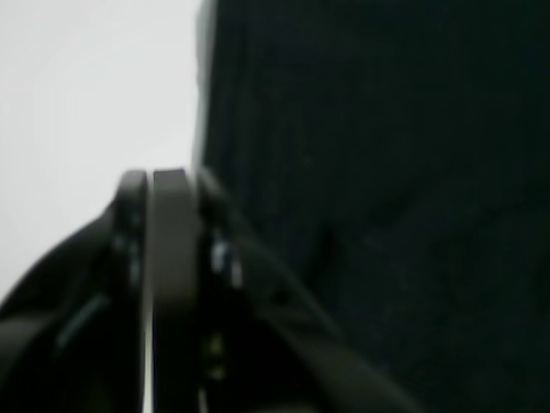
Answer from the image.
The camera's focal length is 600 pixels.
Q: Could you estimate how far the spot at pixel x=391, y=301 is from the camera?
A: I'd estimate 24 cm.
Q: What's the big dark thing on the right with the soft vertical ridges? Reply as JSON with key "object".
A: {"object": "dark cloth-like material, exact item unclear"}
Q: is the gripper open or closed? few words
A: Looks closed or nearly closed
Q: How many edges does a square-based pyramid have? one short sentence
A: A square-based pyramid has 8 edges.
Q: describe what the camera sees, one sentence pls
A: A blurry close-up of the dark gripper at the bottom left, with a large dark, fabric-like surface filling the right side and a plain white area on the left.
